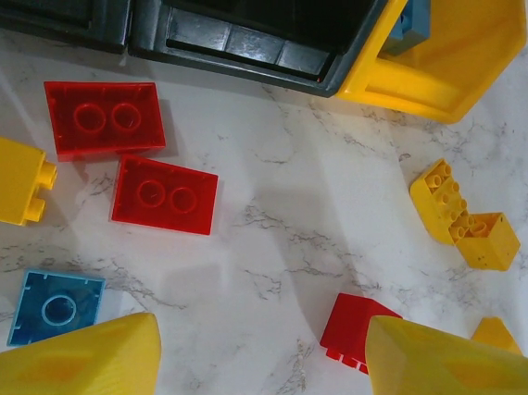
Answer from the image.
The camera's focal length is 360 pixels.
Would the gripper still be short of the red lego located at (99, 119) after advancing 0.04m in the direction it points? Return a boolean. true
Am I closer to the blue lego located at (58, 302) or to the yellow container located at (434, 82)? Use a full sentence. Of the blue lego located at (58, 302) and the yellow container located at (434, 82), the manipulator's fingertips sit nearer to the blue lego.
Which horizontal and vertical shift centers the end effector on the yellow lego located at (6, 171)? Use a full sentence. The lateral and vertical move bringing the gripper in line with the yellow lego located at (6, 171) is 0.100m left and 0.021m up.
My camera shows the red lego located at (99, 119); should I move up or down in this frame to point straight at it? Use a full sentence. In the gripper's camera frame, the direction toward the red lego located at (99, 119) is up.
The yellow lego located at (6, 171) is how far from the camera? Use a full sentence. Looking through the camera, the yellow lego located at (6, 171) is about 0.139m away.
left or right to line up w/ the red lego located at (99, 119)? Use a full sentence. Relative to the gripper, the red lego located at (99, 119) is on the left.
